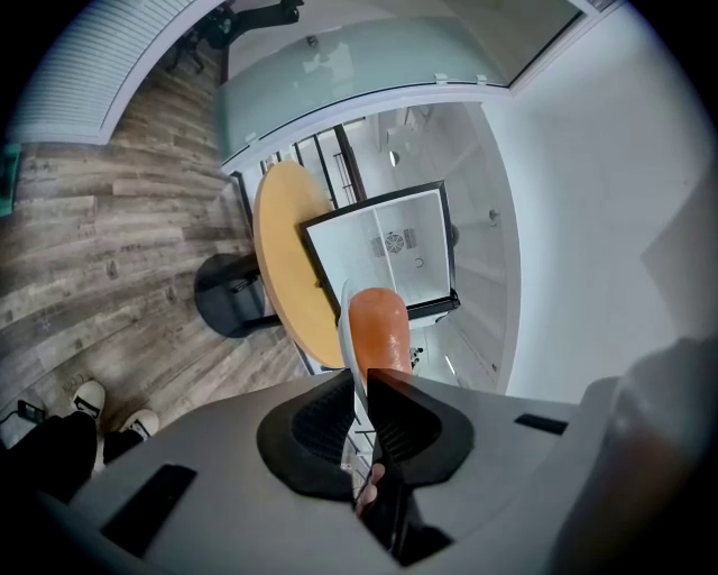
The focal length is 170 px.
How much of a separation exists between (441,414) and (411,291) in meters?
0.66

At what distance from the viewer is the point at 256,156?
98.9cm

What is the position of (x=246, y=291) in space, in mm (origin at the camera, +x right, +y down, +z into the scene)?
(-824, 29, 1087)

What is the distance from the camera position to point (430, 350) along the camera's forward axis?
504.0cm

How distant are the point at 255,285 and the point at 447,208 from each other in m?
1.32

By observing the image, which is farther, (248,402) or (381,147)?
(381,147)

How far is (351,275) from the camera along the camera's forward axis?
0.81 metres

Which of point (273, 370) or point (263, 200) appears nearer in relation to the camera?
point (263, 200)

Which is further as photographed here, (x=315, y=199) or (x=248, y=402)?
(x=315, y=199)

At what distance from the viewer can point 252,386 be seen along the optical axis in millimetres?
909

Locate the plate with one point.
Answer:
(344, 328)

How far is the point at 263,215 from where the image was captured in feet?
1.22

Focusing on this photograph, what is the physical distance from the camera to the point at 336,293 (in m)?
0.62

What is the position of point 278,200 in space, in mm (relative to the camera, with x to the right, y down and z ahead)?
(-246, -262, 448)

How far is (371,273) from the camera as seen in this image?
80.9cm

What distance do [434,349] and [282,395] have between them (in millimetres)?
5844

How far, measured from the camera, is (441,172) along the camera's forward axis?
133.36 inches

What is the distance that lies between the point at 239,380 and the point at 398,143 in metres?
5.05

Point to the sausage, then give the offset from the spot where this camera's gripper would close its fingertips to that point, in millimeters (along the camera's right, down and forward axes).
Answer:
[378, 330], offset (5, -22, 9)
